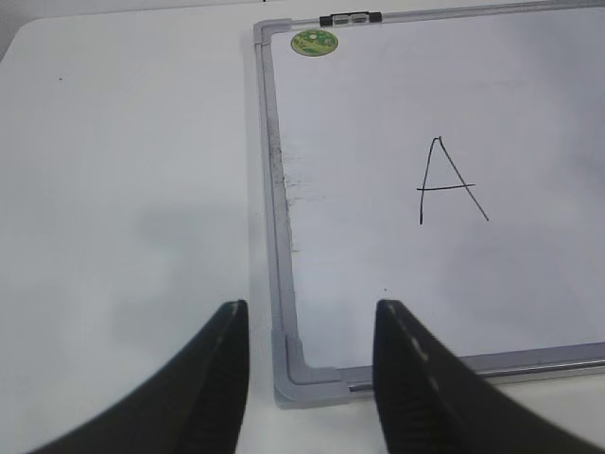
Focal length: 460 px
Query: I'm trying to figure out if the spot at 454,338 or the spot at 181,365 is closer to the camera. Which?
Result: the spot at 181,365
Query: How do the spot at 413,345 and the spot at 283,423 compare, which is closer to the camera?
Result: the spot at 413,345
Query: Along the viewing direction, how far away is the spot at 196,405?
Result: approximately 73 millimetres
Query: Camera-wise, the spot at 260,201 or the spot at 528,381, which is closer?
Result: the spot at 528,381
